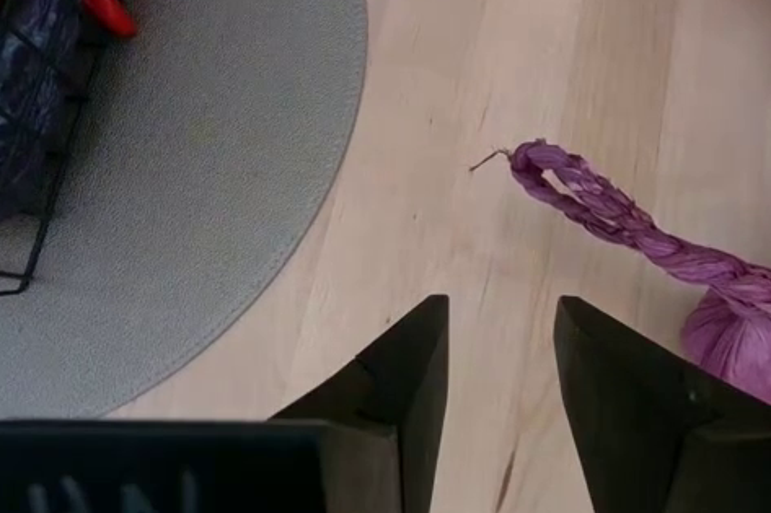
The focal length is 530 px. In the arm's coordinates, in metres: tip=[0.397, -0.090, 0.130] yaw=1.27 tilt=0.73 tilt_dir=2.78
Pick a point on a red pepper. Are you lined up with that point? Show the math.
Red pepper: at (103, 4)
Where the gripper would land if lowered straight down: (463, 389)
Offset right in the picture: about -0.172 m
Offset up in the picture: about 0.172 m
Picture right, in the arm's axes = (cos(yaw), sin(yaw)) = (cos(1.27), sin(1.27)) = (0.296, 0.955)
Picture up, in the arm's axes = (-sin(yaw), cos(yaw)) = (-0.955, 0.296)
Move = offset right * picture right + offset up * picture up = -0.172 * (0.296, 0.955) + 0.172 * (-0.955, 0.296) = (-0.215, -0.113) m
Goal = tip + move = (0.397, -0.090) + (-0.215, -0.113) = (0.182, -0.203) m
Length of the move = sqrt((-0.215)^2 + (-0.113)^2) = 0.243 m
Lined up (within 0.02 m)? 0.243 >= 0.02, so no
